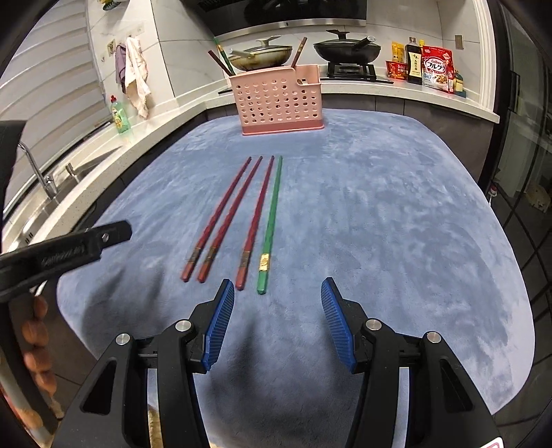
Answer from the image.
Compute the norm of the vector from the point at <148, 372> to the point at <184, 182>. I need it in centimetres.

29.5 centimetres

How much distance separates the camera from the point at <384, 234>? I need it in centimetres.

20.1 centimetres

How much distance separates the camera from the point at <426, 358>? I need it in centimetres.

5.3 centimetres

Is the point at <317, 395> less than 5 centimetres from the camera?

no

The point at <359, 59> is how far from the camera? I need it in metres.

0.653 metres

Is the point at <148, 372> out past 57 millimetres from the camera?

yes

